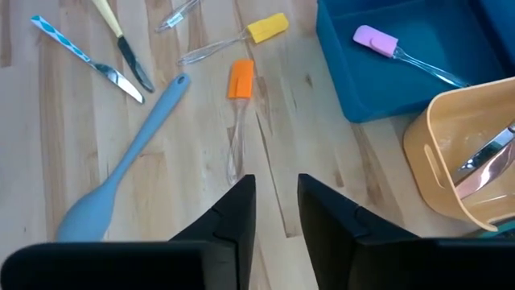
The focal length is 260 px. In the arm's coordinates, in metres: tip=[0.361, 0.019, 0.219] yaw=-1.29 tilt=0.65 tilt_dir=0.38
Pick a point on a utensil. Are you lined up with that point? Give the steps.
Utensil: at (86, 220)
Spot straight below the gripper: (278, 209)
Gap right in the picture ≈ -0.238 m
Gap up in the picture ≈ -0.016 m
Picture right, in the arm's axes = (cos(yaw), sin(yaw)) = (cos(-1.29), sin(-1.29)) = (0.277, -0.961)
Picture up, in the arm's axes = (-sin(yaw), cos(yaw)) = (0.961, 0.277)
Move = gap right × picture right + gap up × picture up = -0.238 × (0.277, -0.961) + (-0.016) × (0.961, 0.277) = (-0.081, 0.224) m
Goal = tip + move = (0.361, 0.019) + (-0.081, 0.224) = (0.280, 0.243) m
Length of the move = √((-0.081)² + 0.224²) = 0.238 m
Lined up (within 0.02 m)? 0.238 ≥ 0.02, so no
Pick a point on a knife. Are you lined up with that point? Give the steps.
Knife: at (109, 72)
Spot straight below the gripper: (278, 209)
Gap right in the picture ≈ -0.240 m
Gap up in the picture ≈ 0.189 m
Picture right, in the arm's axes = (cos(yaw), sin(yaw)) = (cos(-1.29), sin(-1.29)) = (0.277, -0.961)
Picture up, in the arm's axes = (-sin(yaw), cos(yaw)) = (0.961, 0.277)
Move = gap right × picture right + gap up × picture up = -0.240 × (0.277, -0.961) + 0.189 × (0.961, 0.277) = (0.115, 0.283) m
Goal = tip + move = (0.361, 0.019) + (0.115, 0.283) = (0.476, 0.302) m
Length of the move = √(0.115² + 0.283²) = 0.305 m
Lined up (within 0.02 m)? 0.305 ≥ 0.02, so no
